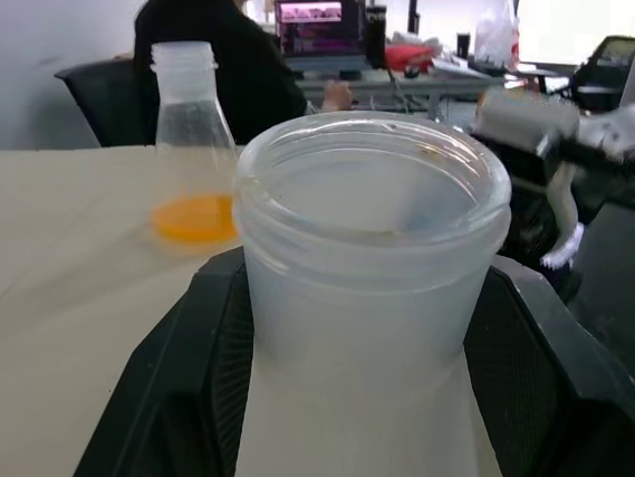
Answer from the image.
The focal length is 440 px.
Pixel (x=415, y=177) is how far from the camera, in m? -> 0.091m
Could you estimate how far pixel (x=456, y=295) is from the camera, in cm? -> 7.0cm
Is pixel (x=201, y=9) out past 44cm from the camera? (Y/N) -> Y
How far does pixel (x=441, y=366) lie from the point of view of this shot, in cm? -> 8.4cm
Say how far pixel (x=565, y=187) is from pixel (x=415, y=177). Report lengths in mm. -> 212mm
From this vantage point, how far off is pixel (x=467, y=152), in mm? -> 83mm
